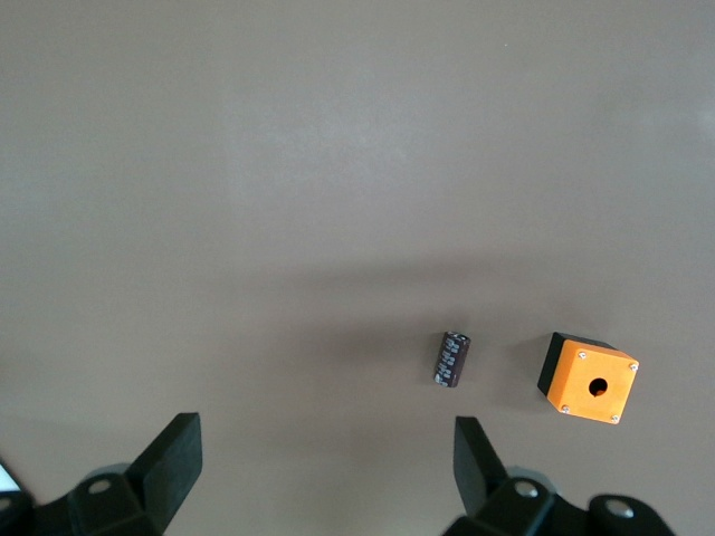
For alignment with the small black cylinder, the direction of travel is right.
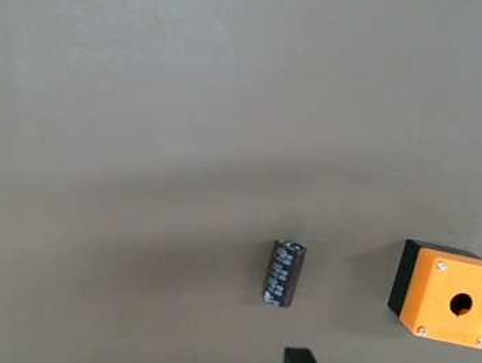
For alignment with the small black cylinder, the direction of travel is right.
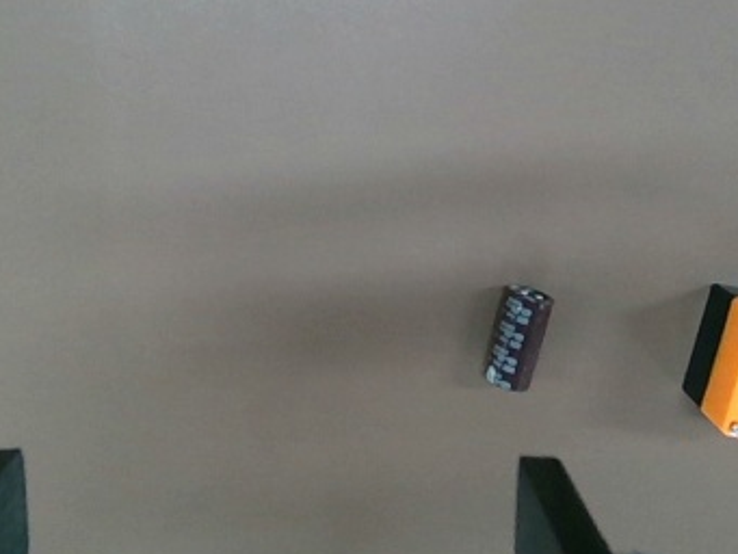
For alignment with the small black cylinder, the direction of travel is right.
